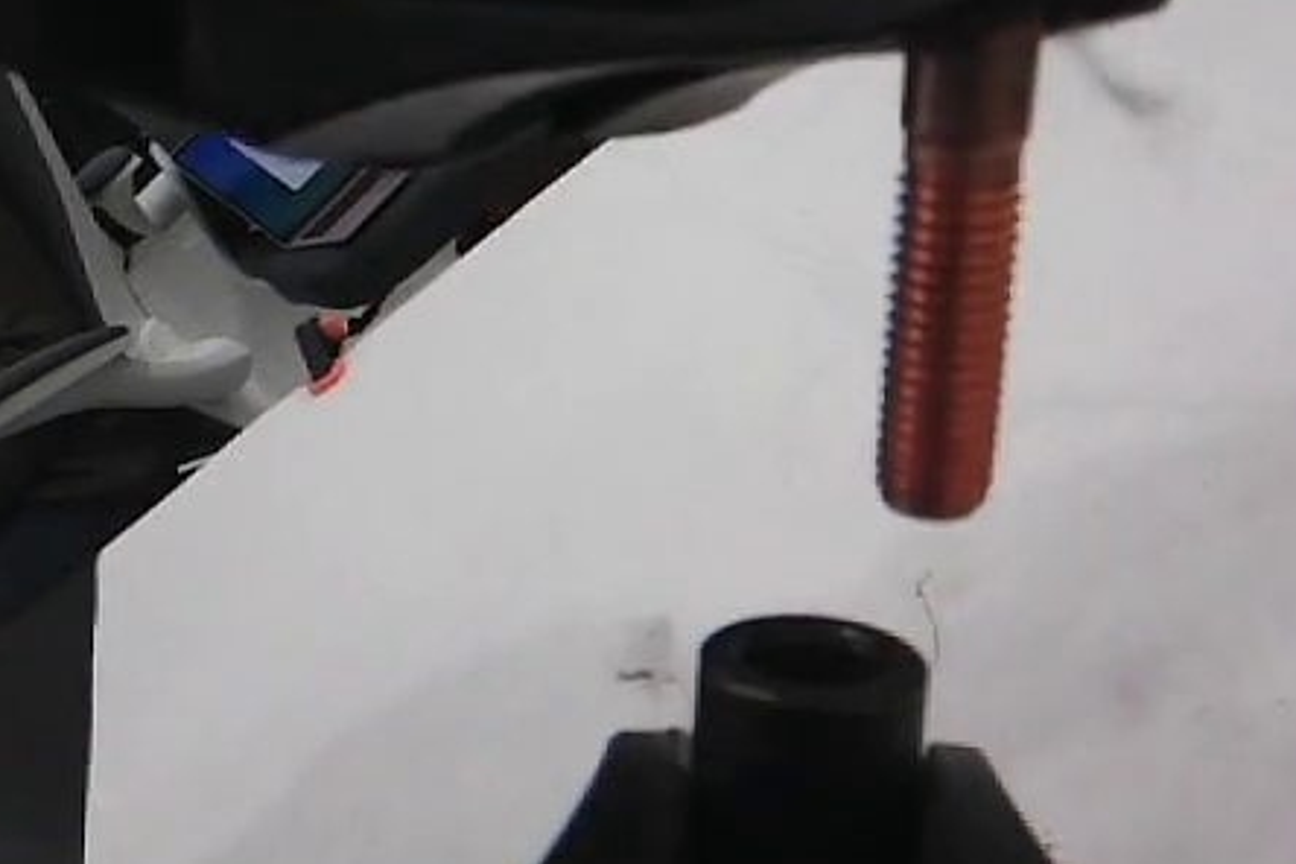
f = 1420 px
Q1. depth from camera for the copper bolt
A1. 3.8 in

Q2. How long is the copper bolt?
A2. 1.4 in

